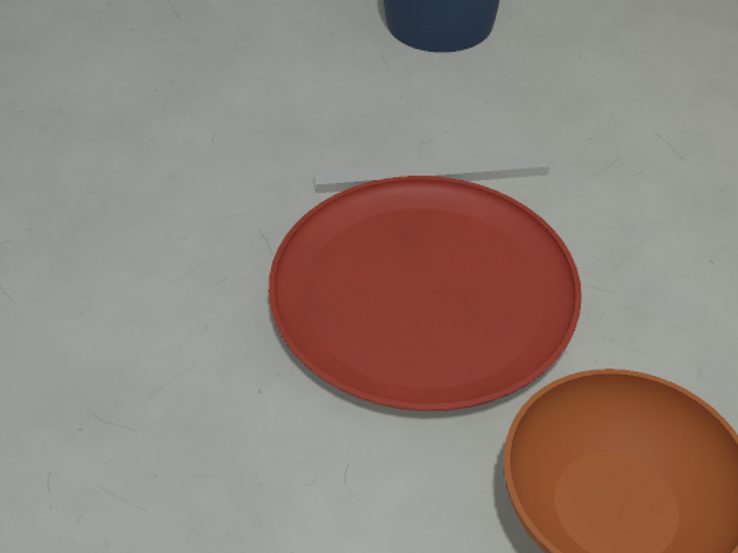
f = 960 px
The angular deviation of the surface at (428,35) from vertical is 6°.
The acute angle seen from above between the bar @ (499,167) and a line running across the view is 6°.
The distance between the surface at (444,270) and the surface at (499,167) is 0.097m.
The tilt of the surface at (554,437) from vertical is 48°.
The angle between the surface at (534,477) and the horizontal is 40°.
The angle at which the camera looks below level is 48°.
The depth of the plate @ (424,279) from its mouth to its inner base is 0.010m.
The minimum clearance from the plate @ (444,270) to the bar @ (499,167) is 0.006m.
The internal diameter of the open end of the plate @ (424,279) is 0.175m.
